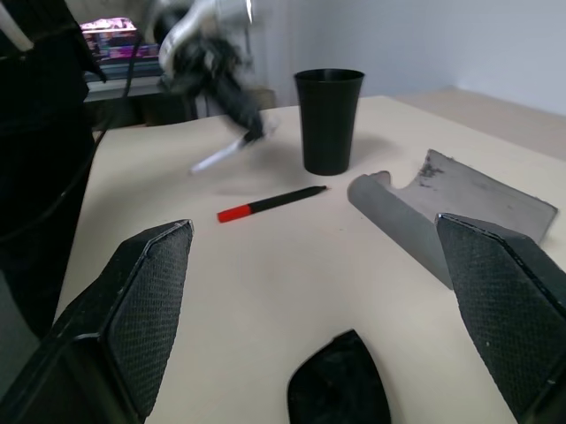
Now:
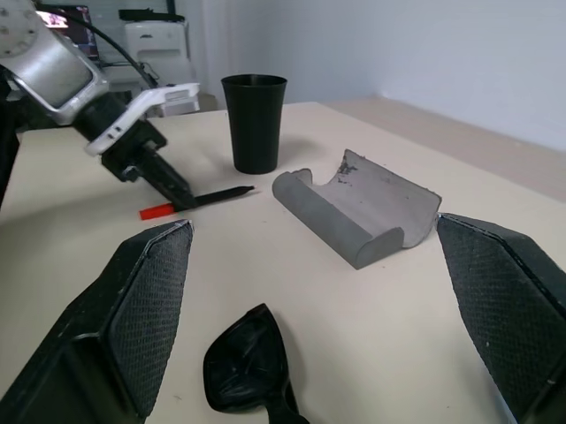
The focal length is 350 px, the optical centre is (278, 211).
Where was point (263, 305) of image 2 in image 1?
[353, 332]
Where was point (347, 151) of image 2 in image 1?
[431, 151]
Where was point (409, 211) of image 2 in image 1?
[511, 223]
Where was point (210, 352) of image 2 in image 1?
[294, 382]
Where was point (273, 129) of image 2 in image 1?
[348, 127]
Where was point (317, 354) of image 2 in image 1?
[414, 392]
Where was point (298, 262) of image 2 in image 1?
[382, 278]
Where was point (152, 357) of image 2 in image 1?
on the gripper
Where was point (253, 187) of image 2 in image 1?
[325, 187]
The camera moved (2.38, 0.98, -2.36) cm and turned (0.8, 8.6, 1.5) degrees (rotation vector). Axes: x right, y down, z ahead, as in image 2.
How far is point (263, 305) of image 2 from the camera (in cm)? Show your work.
Same point in image 1: (353, 332)
Lens distortion: small
With the camera's turn undone = (353, 332) rotated by (-0.8, -8.6, -1.5) degrees = (303, 334)
Parallax in x = 303 - 263 = 40 px
Pixels from centre = 303 - 278 = 25 px
Depth = (focal length * move right - pixels from centre * move ahead) / parallax = (350 * 2.38 - 25 * (-2.36)) / 40 = (833 - (-59)) / 40 = 892 / 40 = 22.3 cm
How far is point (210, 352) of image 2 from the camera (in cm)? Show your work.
Same point in image 1: (294, 382)
Lens distortion: small
With the camera's turn undone = (294, 382) rotated by (-0.8, -8.6, -1.5) degrees = (246, 389)
Parallax in y = 389 - 352 = 37 px
Pixels from centre = 389 - 211 = 178 px
Depth = (focal length * move down - pixels from centre * move ahead) / parallax = (350 * 0.98 - 178 * (-2.36)) / 37 = (343 - (-420.08)) / 37 = 763.08 / 37 = 20.6 cm
